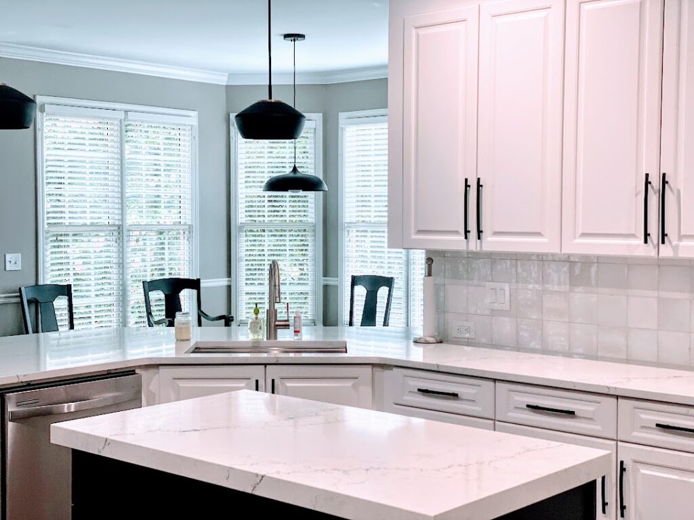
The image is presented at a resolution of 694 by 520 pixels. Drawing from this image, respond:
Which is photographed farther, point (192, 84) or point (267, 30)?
point (192, 84)

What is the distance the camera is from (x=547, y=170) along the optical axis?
3.32 meters

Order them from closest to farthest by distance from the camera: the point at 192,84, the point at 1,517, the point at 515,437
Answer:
the point at 515,437, the point at 1,517, the point at 192,84

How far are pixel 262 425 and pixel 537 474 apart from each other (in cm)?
72

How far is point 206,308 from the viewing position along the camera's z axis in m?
7.14

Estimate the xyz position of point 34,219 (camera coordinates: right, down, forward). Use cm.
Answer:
(-225, -30, 601)

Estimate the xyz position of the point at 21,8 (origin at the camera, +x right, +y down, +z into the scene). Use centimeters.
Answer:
(-184, -142, 471)

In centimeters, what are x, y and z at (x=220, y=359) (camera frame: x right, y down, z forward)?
(-52, 41, 346)

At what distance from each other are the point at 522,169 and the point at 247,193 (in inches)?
165

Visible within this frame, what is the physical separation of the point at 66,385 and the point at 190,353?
25.1 inches

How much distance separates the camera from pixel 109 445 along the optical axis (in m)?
1.93

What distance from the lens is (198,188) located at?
7.04 meters

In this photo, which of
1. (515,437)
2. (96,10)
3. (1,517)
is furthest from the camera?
(96,10)

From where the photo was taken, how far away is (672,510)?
2.77 m

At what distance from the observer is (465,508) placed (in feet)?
4.83

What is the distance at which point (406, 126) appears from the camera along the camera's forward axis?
369cm

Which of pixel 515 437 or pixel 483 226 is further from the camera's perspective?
pixel 483 226

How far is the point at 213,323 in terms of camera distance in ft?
23.5

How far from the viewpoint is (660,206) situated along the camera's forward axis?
3.02 metres

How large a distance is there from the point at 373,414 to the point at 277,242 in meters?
5.17

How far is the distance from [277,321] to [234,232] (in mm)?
3439

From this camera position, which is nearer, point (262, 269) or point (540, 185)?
point (540, 185)

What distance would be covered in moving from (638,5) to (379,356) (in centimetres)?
168
